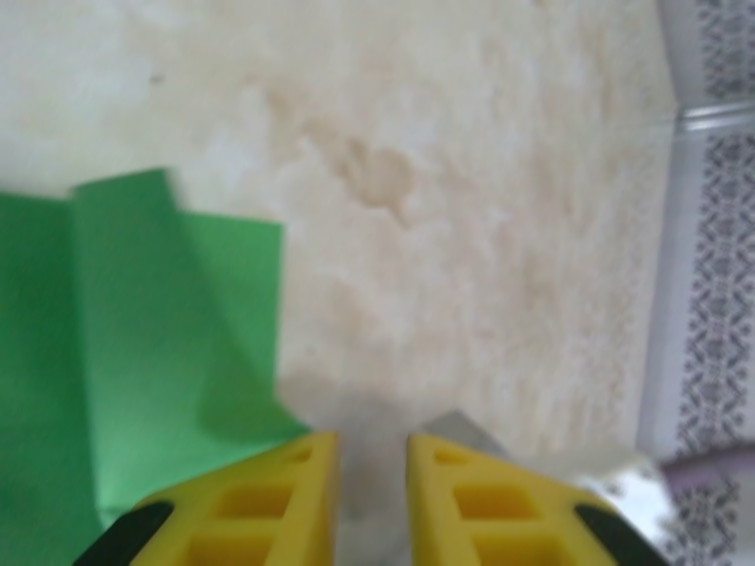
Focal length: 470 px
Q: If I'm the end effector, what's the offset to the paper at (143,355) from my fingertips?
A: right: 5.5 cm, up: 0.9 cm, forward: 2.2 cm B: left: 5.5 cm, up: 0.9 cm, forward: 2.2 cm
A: B
